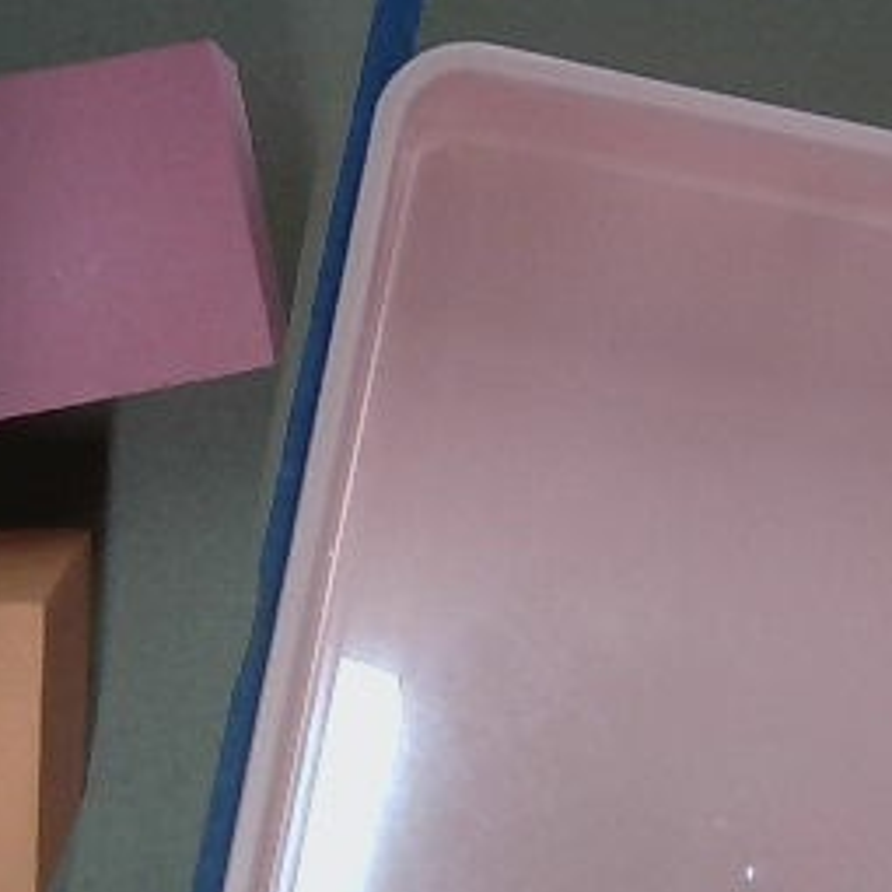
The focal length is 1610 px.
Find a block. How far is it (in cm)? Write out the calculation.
Position in the image: (85, 225)
Edge pixels: (52, 72), (116, 398)
Size in pixels = √((116 − 52)² + (398 − 72)²) = 332 px
Physical size ≈ 5.9 cm
Distance = focal length × physical size / size in pixels = 1610 × 5.9 / 332 = 28.6 cm
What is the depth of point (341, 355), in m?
0.254
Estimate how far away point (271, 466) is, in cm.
35.5
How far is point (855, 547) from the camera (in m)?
0.370
